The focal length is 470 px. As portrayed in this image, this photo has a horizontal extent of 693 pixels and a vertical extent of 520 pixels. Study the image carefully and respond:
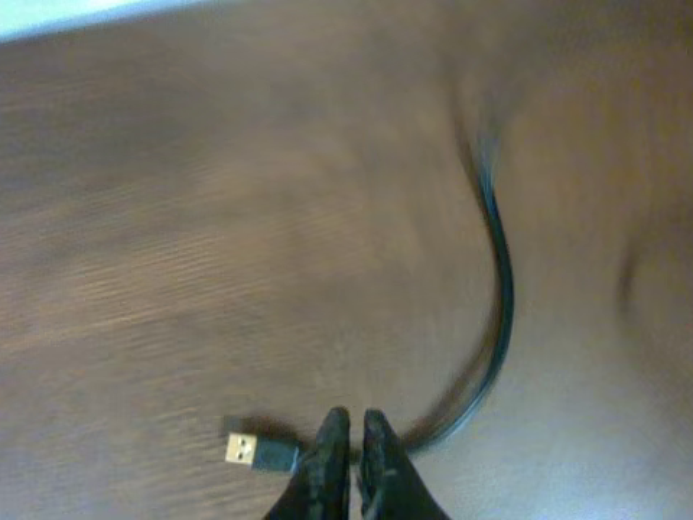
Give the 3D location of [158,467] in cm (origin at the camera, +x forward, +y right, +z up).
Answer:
(21.5, -8.6, -9.5)

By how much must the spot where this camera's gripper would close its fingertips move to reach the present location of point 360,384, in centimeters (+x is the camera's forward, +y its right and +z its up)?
(11.8, 0.4, -2.2)

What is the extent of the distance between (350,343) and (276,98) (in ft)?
0.39

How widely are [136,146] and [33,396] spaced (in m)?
0.13

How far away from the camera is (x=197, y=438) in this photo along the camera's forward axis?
21.5 cm

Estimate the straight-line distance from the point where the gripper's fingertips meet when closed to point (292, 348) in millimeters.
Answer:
123

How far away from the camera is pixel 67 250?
0.729ft

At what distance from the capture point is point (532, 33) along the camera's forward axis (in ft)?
0.71

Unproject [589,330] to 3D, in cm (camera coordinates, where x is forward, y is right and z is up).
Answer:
(20.8, 11.0, -3.2)

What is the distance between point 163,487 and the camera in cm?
21.4

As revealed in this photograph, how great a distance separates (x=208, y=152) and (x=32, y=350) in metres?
0.12

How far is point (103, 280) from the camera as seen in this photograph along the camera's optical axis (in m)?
0.22

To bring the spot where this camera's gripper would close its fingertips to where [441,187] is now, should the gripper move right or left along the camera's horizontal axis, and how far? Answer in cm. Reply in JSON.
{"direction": "right", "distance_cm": 4.1}

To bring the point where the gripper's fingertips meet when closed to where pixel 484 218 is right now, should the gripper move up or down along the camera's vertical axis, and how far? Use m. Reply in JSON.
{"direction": "up", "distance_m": 0.054}

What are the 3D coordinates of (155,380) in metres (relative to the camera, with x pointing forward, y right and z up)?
(0.217, -0.088, -0.055)

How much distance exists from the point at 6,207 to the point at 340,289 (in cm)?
16.4

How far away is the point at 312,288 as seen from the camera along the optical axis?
21.6cm

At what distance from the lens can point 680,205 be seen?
20.9 cm

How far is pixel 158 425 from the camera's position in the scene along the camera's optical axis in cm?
21.6

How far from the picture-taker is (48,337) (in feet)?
0.72

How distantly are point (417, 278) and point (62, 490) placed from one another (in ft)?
0.62

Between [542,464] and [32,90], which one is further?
[32,90]

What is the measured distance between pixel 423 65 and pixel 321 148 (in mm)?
62
